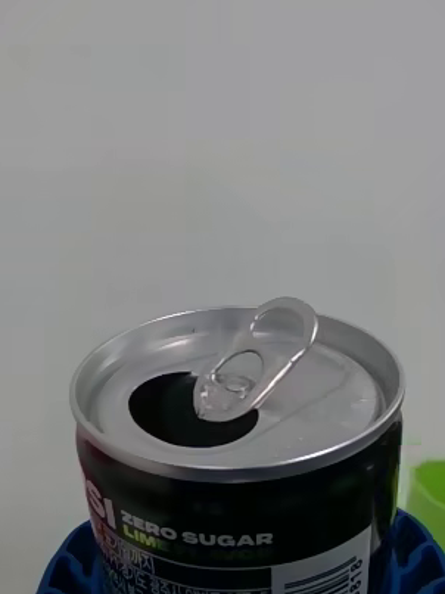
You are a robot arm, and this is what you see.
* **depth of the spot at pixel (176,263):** 0.439 m
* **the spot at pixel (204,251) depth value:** 0.452 m
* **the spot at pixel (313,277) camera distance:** 0.529 m
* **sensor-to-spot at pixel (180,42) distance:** 0.404 m
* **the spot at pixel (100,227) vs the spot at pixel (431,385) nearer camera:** the spot at pixel (100,227)
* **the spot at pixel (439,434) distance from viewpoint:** 0.732 m
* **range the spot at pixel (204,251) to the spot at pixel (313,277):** 0.126 m
